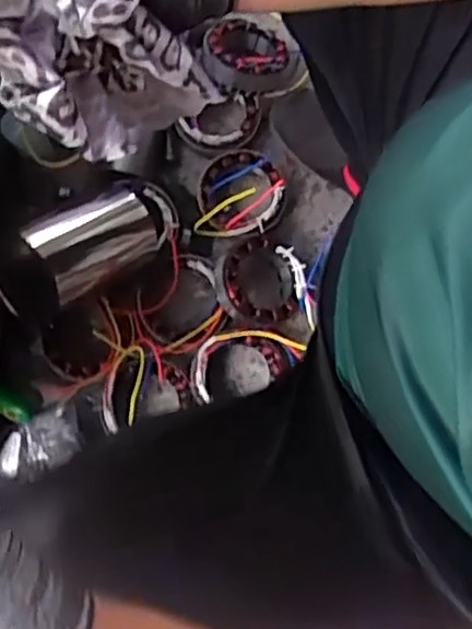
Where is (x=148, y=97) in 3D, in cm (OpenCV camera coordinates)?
(-5.8, -14.3, 45.8)

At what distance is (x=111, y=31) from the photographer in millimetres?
380

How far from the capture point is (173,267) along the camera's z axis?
0.91 metres

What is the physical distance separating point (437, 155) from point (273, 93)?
57.1 cm

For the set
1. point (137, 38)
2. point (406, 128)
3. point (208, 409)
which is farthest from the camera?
point (208, 409)

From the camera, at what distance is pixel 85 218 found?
32.92 inches

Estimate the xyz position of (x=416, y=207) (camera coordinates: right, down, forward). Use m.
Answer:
(0.109, -0.065, 0.415)

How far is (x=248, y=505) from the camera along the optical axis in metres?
0.47

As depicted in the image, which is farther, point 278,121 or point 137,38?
point 278,121

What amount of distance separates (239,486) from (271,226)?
1.600ft

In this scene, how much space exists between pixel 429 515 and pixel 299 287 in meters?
0.45

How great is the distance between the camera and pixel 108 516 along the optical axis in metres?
0.46

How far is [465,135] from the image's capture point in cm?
39.1

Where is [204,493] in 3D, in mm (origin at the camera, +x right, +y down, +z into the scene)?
(-20, 119, 473)

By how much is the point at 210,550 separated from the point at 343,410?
0.13m

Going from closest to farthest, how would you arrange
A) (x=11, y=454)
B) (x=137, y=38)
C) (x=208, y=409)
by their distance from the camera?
(x=137, y=38)
(x=208, y=409)
(x=11, y=454)

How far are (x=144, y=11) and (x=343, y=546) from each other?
359 millimetres

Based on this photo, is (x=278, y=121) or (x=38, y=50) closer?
(x=38, y=50)

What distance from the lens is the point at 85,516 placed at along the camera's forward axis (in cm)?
45.1

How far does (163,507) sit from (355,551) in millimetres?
131

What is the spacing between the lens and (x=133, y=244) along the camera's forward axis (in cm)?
86.5

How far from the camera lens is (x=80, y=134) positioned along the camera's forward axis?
0.39 m

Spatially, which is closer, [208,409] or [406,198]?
[406,198]
